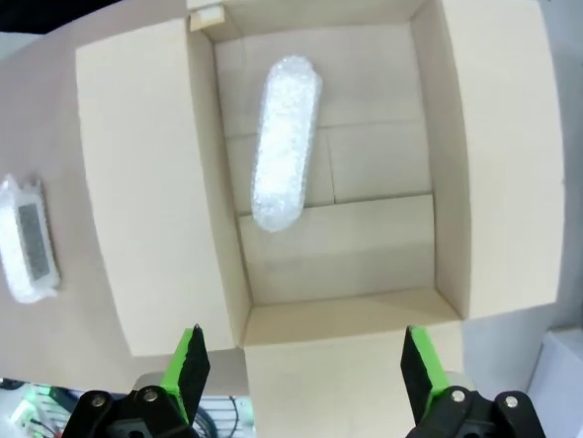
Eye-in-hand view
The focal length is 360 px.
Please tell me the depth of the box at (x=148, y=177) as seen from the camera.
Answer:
0.323 m, roughly.
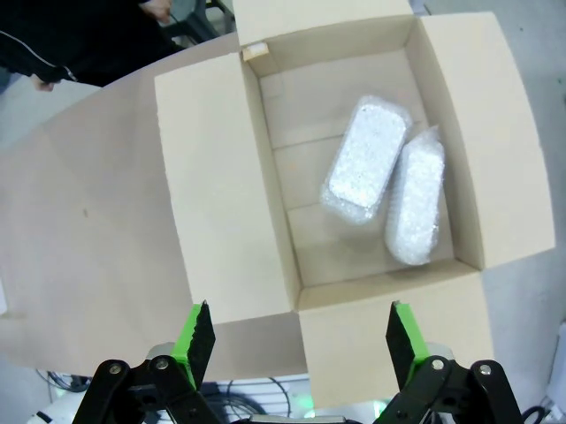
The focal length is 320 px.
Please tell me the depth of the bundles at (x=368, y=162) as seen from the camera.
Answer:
0.411 m, roughly.
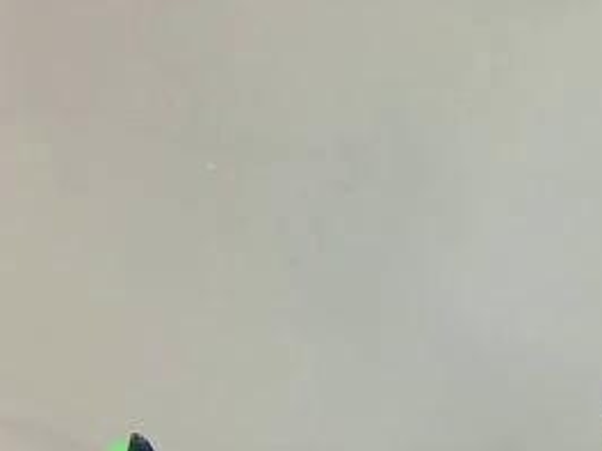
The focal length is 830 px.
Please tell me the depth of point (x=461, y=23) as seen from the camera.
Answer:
0.542 m, roughly.
